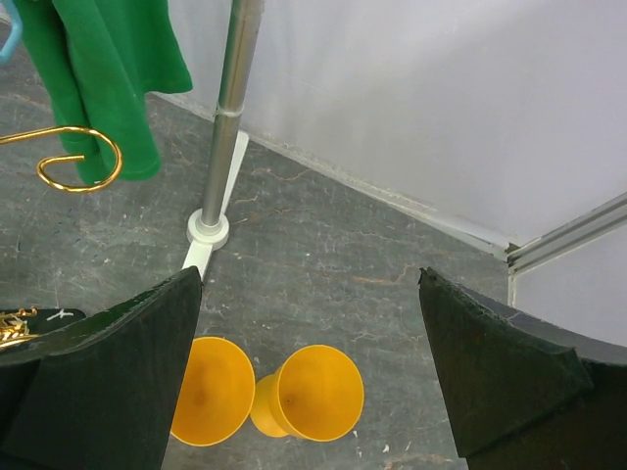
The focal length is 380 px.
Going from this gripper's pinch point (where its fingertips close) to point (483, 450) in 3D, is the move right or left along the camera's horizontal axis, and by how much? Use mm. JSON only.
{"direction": "right", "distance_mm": 45}

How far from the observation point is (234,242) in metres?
0.565

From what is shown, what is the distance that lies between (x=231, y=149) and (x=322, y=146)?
28.5cm

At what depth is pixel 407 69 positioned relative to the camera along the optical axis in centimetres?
48.7

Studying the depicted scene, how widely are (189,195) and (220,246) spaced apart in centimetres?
9.7

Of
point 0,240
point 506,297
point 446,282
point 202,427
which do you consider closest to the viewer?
point 446,282

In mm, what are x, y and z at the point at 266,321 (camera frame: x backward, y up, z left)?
(-528, -118, 64)

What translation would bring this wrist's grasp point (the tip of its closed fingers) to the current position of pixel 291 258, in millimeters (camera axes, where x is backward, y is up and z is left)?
(-433, -18, 31)

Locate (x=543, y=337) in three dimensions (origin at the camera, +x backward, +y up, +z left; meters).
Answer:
(-0.081, -0.022, -0.049)

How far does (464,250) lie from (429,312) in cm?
61.5

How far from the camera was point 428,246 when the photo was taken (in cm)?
68.2

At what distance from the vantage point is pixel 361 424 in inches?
19.91

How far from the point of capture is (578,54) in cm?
42.4

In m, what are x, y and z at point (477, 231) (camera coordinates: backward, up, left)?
(-0.722, 0.009, -0.311)

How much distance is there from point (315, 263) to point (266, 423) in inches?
9.32

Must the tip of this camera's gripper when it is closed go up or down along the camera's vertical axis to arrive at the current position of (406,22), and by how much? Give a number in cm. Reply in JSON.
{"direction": "up", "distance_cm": 26.5}

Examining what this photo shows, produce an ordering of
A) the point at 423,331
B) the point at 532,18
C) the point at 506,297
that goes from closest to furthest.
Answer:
the point at 532,18 → the point at 423,331 → the point at 506,297

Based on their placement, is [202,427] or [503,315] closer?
[503,315]

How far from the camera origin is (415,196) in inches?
27.04

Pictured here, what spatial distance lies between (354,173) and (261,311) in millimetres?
295

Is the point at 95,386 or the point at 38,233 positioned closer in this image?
the point at 95,386

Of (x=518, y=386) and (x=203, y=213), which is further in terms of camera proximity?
(x=203, y=213)

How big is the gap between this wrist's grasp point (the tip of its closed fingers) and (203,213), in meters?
0.380

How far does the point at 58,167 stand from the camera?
53.1 centimetres

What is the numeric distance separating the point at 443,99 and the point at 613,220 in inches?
13.32

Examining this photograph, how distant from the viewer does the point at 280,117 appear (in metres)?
0.608

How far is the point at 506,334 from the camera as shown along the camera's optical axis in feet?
0.277
